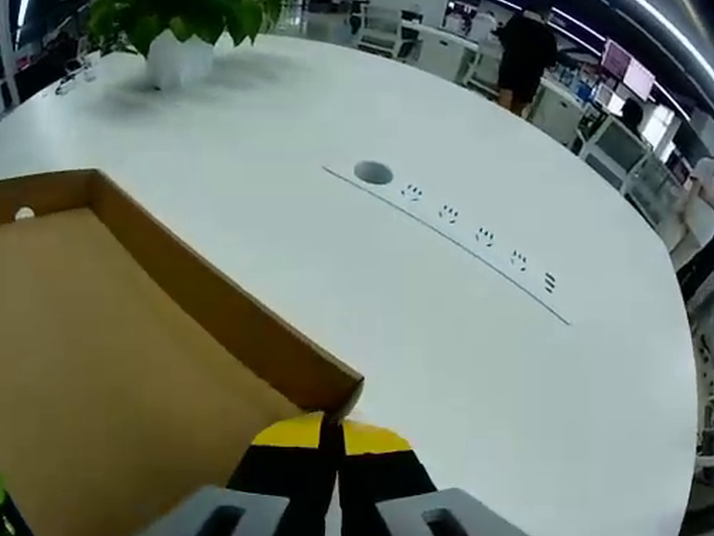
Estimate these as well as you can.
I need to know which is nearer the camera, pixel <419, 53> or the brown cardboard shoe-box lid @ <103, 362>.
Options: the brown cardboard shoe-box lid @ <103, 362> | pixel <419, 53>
the brown cardboard shoe-box lid @ <103, 362>
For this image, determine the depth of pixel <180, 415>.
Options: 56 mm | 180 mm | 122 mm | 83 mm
122 mm
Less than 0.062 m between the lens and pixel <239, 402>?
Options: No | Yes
No
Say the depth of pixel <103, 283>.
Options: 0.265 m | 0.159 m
0.159 m
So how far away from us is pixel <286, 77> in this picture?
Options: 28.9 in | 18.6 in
18.6 in
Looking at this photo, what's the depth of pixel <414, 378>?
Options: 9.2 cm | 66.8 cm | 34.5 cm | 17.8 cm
17.8 cm
